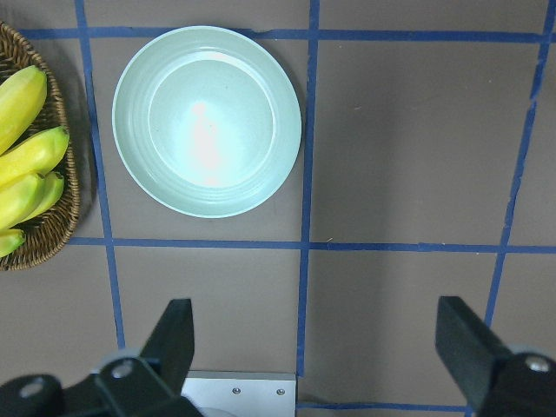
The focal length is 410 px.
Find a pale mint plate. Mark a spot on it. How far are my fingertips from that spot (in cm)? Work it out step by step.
Where the fingertips would meet: pixel (313, 306), depth ≈ 15.9 cm
Pale mint plate: pixel (207, 117), depth ≈ 44.0 cm
Ahead = object depth - fingertip depth = 44.0 - 15.9 = 28.1 cm
Right of the fingertips ≈ -9.5 cm
Down from the fingertips ≈ -13.6 cm
Straight-line distance = √(ahead² + right² + down²) = √(28.1² + (-9.5)² + (-13.6)²) = 32.6 cm
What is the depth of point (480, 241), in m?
0.489
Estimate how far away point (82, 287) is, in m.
0.518
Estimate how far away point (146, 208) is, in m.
0.482
